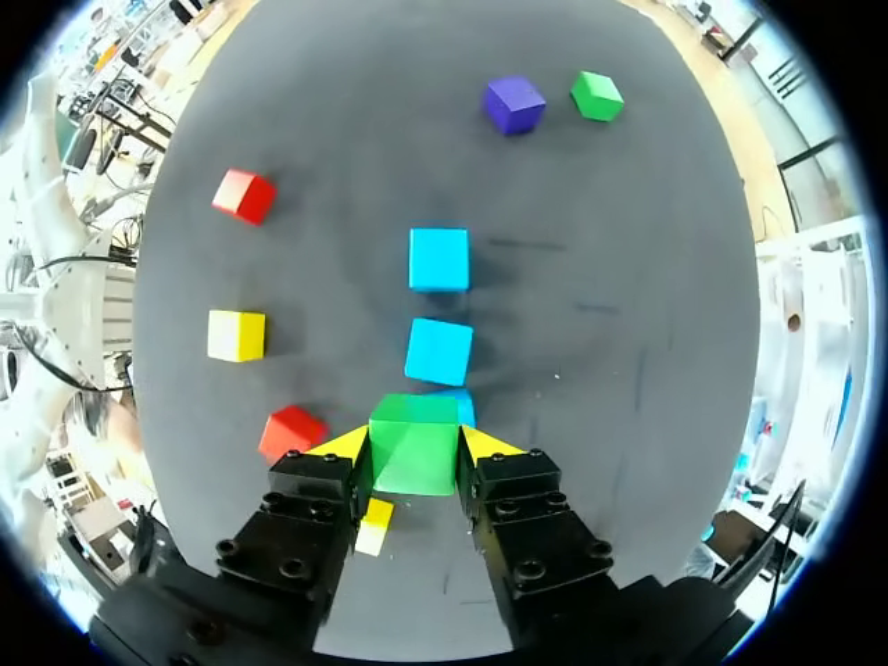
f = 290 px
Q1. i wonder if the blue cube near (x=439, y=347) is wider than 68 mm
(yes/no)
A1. No.

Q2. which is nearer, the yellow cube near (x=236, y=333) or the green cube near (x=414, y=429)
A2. The nearer one is the green cube.

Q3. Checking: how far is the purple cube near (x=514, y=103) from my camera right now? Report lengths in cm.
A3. Approximately 14.1 cm.

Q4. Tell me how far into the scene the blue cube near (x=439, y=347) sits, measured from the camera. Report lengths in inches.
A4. 5.6 in or so.

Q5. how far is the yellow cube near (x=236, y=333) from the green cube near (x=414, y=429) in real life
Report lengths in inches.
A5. Straight line: 5.0 in.

